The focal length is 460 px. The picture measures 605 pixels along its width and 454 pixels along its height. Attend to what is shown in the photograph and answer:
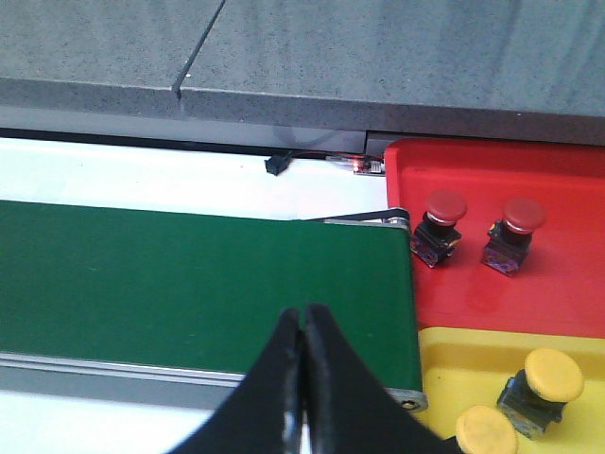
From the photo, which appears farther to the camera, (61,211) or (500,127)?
(500,127)

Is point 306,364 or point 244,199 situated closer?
point 306,364

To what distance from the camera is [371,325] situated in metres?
0.35

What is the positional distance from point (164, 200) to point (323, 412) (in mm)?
505

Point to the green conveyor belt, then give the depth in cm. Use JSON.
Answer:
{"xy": [190, 274], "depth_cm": 38.6}

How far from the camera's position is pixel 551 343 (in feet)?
1.26

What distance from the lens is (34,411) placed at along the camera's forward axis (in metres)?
0.38

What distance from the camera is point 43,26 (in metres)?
0.63

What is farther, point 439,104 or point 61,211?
point 439,104

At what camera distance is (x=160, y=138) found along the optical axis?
61.0 cm

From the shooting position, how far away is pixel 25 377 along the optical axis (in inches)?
14.99

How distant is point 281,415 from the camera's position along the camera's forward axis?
6.9cm

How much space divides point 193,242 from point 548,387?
0.956 ft

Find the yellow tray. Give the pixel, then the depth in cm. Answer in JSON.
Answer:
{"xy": [473, 359], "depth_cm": 39.4}

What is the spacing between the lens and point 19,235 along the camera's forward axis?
416 mm

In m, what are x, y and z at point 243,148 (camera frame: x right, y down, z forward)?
(-0.073, -0.089, 0.606)

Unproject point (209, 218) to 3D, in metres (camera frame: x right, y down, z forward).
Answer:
(-0.083, 0.002, 0.430)

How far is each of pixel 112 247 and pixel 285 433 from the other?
0.38 metres

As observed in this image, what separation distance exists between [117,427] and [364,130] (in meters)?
0.40

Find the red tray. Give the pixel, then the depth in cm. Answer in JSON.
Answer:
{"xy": [529, 189], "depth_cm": 55.4}
